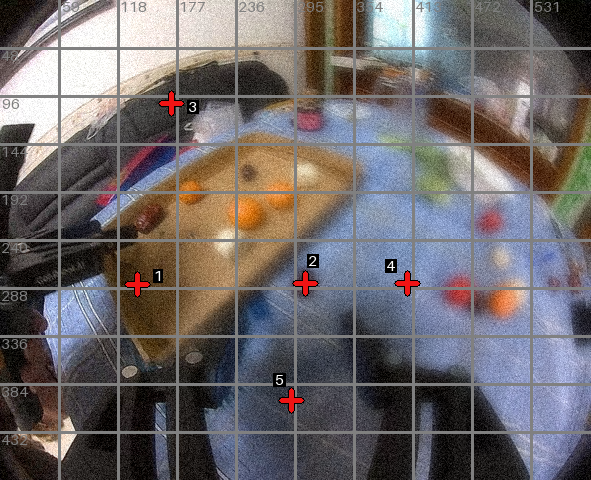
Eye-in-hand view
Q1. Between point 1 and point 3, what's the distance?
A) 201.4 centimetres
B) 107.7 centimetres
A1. B

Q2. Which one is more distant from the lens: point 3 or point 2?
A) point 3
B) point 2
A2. A

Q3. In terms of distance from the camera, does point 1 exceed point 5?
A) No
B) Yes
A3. B

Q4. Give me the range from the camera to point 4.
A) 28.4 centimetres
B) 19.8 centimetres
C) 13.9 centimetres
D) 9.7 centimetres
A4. B

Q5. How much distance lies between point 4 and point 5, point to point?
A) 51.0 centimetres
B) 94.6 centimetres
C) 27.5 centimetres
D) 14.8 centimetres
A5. D

